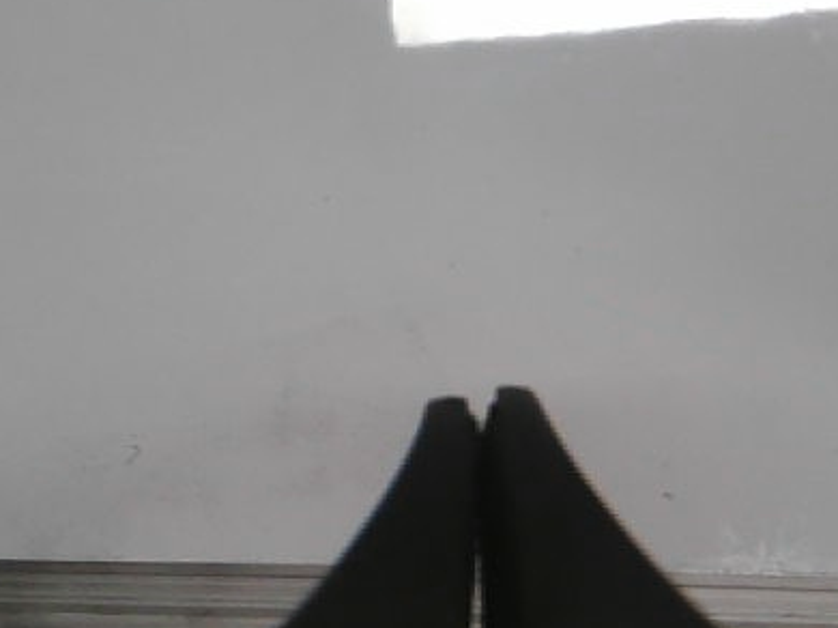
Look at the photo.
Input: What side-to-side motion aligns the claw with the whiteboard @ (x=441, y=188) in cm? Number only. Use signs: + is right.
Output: -1.1
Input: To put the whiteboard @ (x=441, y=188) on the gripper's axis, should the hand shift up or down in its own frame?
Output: down
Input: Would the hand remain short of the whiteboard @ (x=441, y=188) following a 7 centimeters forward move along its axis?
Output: yes
